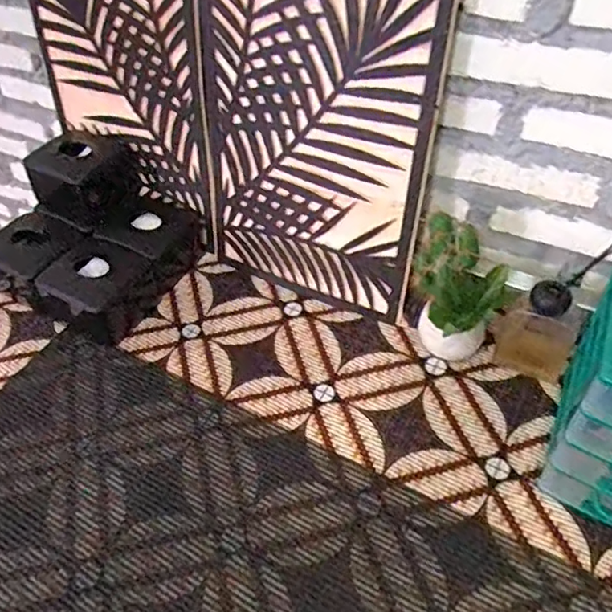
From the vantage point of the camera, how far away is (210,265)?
931 millimetres

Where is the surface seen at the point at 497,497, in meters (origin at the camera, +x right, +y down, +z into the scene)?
(0.203, 0.204, 0.662)

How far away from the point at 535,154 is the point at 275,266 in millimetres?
390

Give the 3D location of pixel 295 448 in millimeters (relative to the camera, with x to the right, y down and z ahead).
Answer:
(-15, 167, 705)

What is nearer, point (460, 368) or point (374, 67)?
point (374, 67)

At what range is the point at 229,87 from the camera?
734 millimetres

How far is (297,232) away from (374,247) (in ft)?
0.37

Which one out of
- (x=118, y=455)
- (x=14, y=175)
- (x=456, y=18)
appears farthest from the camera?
(x=14, y=175)

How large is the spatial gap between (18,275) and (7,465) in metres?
0.34

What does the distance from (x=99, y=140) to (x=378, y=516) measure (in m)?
0.68

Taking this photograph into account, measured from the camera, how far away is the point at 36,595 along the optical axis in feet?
1.93

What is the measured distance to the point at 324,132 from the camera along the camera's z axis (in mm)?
718

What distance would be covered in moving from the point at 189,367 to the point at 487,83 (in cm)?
50.1

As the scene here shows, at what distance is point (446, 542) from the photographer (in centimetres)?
62.6

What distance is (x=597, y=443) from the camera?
0.58m

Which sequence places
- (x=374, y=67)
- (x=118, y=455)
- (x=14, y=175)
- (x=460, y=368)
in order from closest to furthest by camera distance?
(x=374, y=67)
(x=118, y=455)
(x=460, y=368)
(x=14, y=175)

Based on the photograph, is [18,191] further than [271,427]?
Yes

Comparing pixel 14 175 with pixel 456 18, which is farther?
pixel 14 175

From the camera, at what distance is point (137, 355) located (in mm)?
804

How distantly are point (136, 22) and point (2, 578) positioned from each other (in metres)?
0.68

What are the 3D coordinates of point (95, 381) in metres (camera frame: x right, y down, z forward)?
(-0.285, 0.101, 0.771)

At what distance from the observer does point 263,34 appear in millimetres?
667

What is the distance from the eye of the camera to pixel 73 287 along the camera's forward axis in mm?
841
